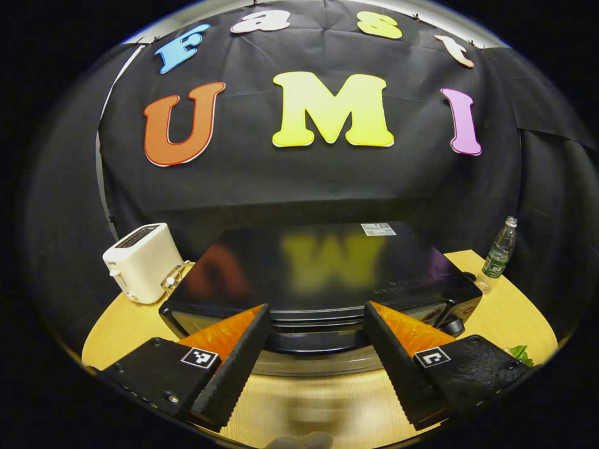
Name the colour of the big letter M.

The big letter M is yellow.

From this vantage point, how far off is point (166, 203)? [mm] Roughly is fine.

498 mm

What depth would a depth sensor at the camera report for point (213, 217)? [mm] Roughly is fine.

512 mm

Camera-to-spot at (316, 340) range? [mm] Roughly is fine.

129 mm

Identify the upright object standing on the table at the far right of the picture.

It is a clear bottle with a green label.

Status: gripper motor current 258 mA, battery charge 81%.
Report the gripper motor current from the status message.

The gripper motor current is 258 mA.

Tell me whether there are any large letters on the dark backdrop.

Yes, there are.

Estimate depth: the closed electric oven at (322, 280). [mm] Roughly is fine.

174 mm

